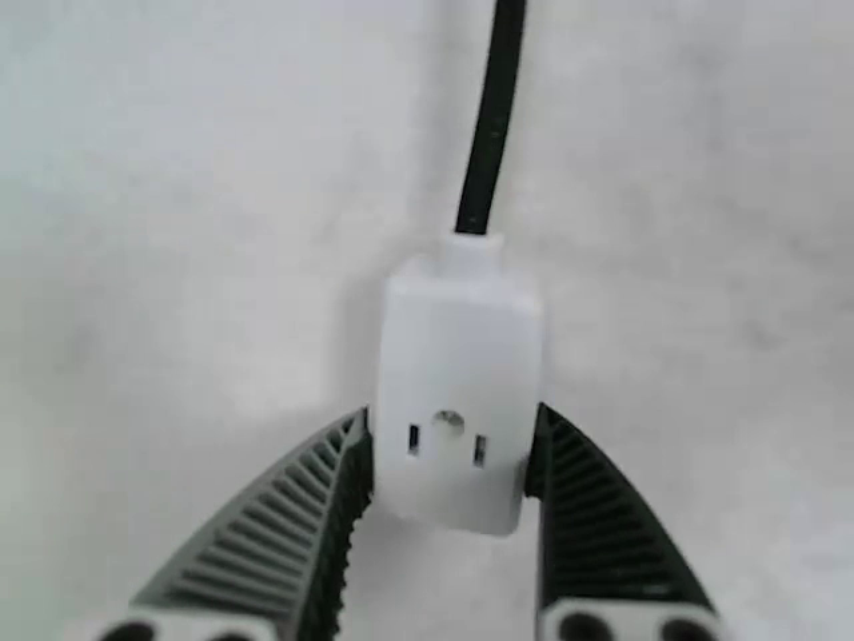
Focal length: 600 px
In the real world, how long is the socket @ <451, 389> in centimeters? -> 5.6
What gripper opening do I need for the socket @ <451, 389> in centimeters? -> 2.9
